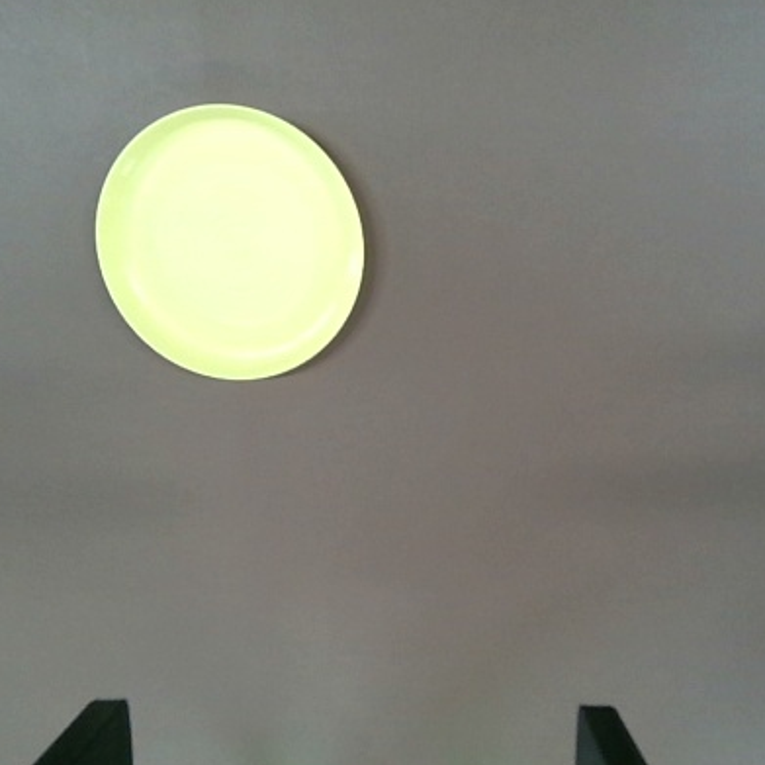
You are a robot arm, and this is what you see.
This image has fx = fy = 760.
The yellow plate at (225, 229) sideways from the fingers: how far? 116 millimetres to the left
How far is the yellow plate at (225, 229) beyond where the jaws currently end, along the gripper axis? Around 391 millimetres
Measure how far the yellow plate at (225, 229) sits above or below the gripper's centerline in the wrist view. 170 millimetres up
